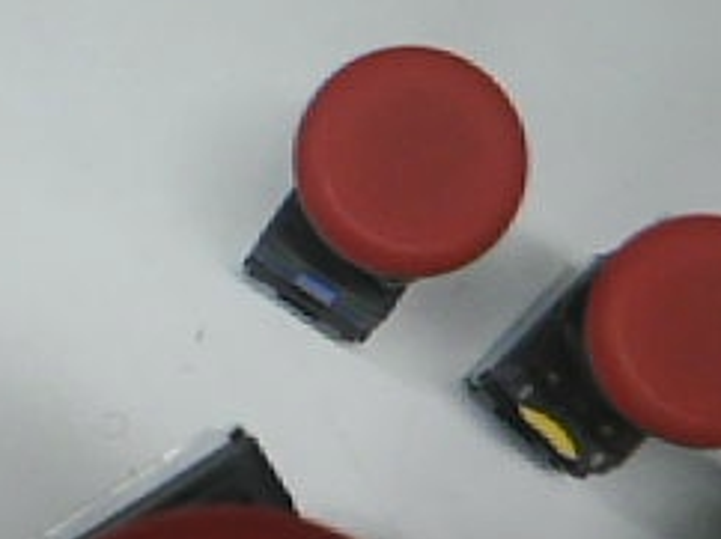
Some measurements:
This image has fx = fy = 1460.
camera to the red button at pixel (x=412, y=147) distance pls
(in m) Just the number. 0.234
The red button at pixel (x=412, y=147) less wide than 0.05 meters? yes
